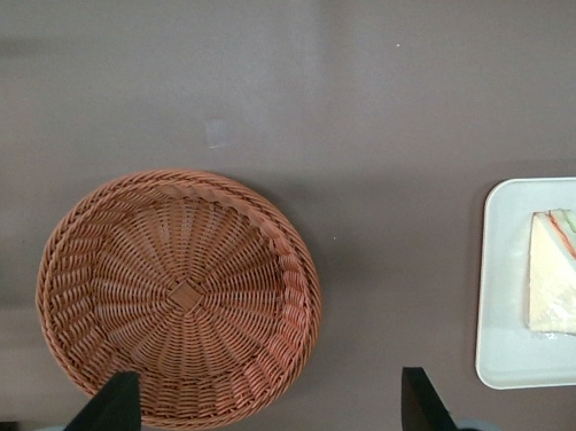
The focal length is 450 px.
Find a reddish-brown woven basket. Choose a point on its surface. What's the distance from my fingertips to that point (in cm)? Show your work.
Where the fingertips would meet: at (267, 355), depth ~ 16.3 cm
Reddish-brown woven basket: at (178, 280), depth ~ 51.0 cm
Forward = object depth - fingertip depth = 51.0 - 16.3 = 34.7 cm
Right of the fingertips ~ -12.8 cm
Down from the fingertips ~ 2.5 cm
Distance = sqrt(forward**2 + right**2 + down**2) = sqrt(34.7**2 + (-12.8)**2 + 2.5**2) = 37.1 cm
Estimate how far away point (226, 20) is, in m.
0.47
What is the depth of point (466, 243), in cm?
52.6
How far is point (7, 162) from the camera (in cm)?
48.9
